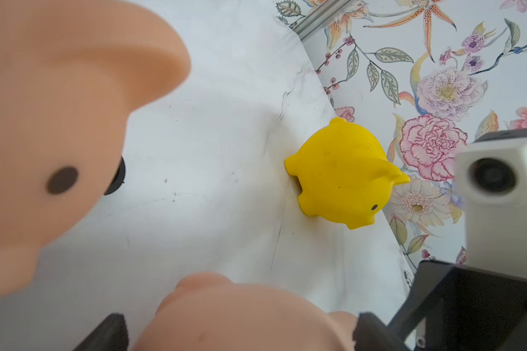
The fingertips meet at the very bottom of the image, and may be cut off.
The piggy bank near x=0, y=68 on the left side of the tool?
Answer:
Yes
